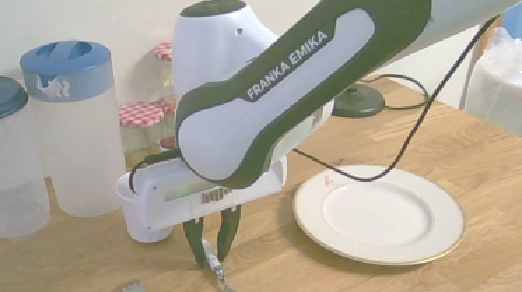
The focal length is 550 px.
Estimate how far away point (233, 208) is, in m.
0.72
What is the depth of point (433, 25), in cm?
37.0
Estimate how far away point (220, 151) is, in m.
0.47
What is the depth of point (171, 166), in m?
0.64
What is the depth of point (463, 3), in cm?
36.3
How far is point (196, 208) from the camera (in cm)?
67.7
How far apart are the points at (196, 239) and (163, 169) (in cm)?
12.4
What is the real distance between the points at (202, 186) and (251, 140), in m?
0.22
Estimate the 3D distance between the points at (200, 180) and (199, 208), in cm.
3.9
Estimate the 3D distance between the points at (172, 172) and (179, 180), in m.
0.01
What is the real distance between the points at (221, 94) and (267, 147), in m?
0.06
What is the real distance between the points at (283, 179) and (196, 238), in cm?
13.6
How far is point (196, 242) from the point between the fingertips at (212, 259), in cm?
5.8
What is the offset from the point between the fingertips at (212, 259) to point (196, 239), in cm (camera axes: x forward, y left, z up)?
-5.2, 1.8, 2.9
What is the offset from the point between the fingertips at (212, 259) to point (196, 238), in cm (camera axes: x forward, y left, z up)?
-5.3, 1.8, 3.1
